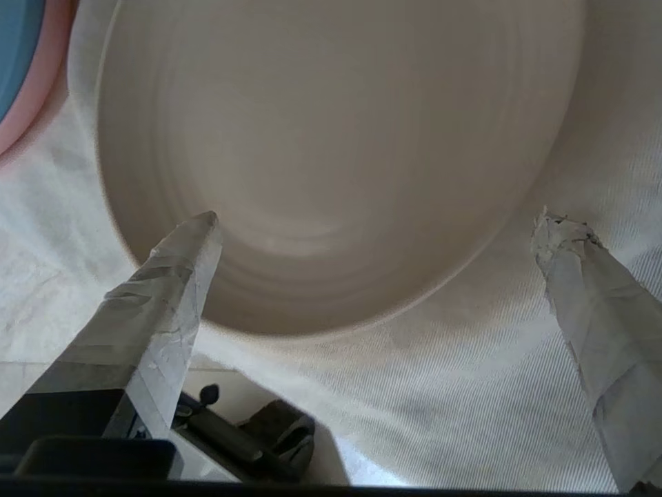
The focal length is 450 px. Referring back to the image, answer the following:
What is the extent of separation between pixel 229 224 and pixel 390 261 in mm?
75

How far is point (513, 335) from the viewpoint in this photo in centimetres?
13.5

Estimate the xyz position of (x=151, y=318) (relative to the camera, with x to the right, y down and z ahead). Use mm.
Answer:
(-34, 13, 86)

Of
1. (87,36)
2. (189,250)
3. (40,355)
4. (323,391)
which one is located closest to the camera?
(189,250)

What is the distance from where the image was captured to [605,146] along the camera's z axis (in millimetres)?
124

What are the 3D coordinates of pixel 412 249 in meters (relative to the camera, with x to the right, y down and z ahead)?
(0.028, 0.000, 0.152)

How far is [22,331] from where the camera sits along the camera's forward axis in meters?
1.078

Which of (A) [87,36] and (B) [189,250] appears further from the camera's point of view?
(A) [87,36]

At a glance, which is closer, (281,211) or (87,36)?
(281,211)

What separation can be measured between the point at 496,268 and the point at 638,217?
0.040 meters

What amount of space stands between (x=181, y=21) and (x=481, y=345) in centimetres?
19.4

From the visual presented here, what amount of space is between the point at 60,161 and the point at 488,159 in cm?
22.5

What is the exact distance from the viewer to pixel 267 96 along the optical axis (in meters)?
0.187

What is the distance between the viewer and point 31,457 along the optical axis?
0.190 ft

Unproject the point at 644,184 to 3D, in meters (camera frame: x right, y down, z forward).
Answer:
(0.086, -0.018, 0.118)

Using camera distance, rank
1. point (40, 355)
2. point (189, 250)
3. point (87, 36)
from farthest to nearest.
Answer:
point (40, 355)
point (87, 36)
point (189, 250)

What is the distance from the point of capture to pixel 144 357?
0.078m

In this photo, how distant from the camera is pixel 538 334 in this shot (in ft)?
0.433

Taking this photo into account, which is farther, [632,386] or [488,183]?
[488,183]

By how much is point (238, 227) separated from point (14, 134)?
16.0 centimetres

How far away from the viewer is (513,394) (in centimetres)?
13.7

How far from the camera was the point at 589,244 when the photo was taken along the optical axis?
9.9 centimetres

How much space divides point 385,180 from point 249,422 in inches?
21.44
